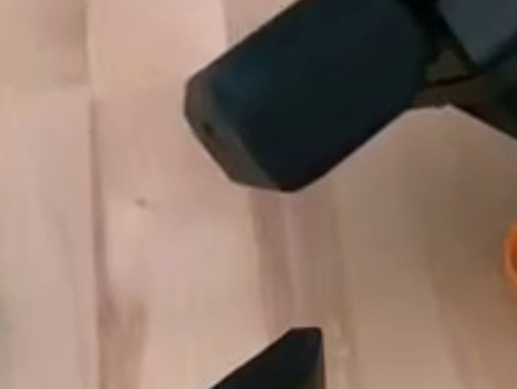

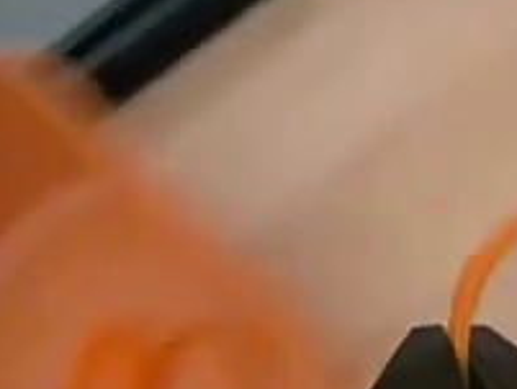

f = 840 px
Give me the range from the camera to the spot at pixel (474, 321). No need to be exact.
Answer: 211 mm
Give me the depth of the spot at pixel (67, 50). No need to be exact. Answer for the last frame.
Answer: 265 mm
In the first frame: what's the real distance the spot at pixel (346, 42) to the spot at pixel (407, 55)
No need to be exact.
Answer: 12 mm
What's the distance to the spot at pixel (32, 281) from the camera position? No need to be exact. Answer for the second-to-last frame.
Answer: 250 mm
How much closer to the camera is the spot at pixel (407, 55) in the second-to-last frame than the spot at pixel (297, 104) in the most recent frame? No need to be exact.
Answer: 101 mm
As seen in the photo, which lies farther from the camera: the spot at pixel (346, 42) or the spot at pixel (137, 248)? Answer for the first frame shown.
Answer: the spot at pixel (137, 248)
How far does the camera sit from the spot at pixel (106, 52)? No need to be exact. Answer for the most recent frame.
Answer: 262 mm
